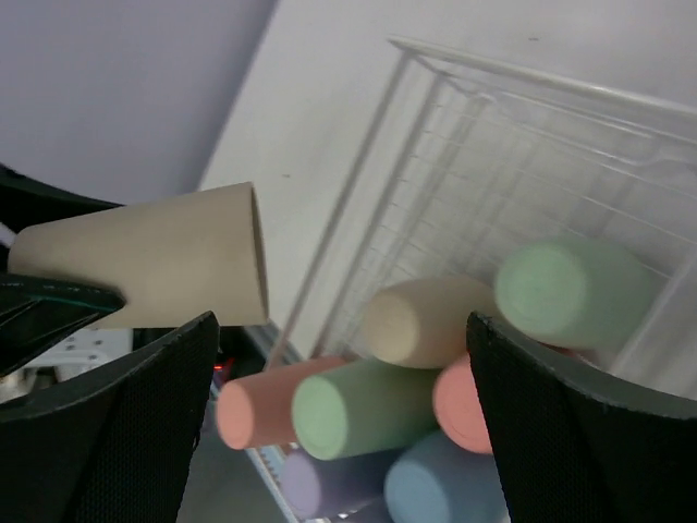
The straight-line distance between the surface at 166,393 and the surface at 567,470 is 3.6 in.
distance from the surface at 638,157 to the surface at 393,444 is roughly 11.6 in
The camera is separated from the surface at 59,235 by 8.8 in.
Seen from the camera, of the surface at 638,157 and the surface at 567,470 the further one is the surface at 638,157.
